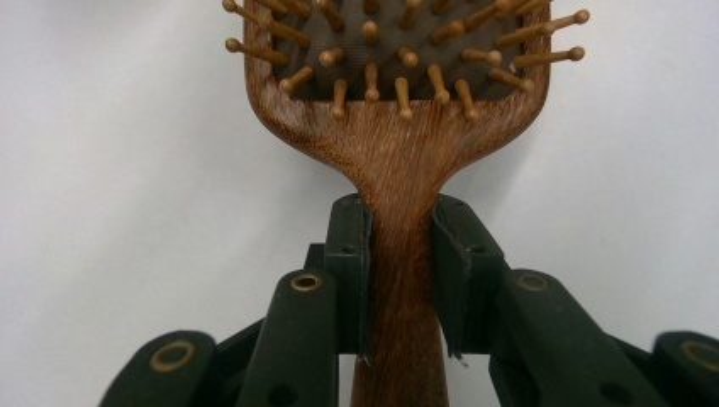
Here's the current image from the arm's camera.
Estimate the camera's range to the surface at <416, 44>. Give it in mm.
78 mm
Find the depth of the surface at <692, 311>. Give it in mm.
121 mm
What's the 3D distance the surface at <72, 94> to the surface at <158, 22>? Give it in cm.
4.7 cm
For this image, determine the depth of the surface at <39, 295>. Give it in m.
0.137 m
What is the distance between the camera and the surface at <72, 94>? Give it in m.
0.154 m
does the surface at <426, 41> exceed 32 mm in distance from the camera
yes
